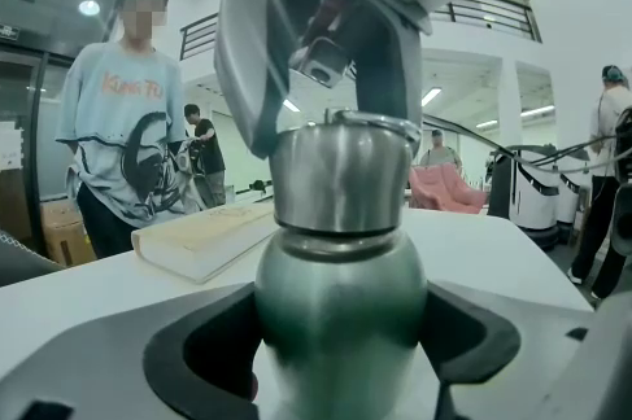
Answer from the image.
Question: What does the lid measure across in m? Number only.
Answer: 0.053

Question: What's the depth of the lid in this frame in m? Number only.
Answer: 0.063

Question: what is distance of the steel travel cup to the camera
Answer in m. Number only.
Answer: 0.064

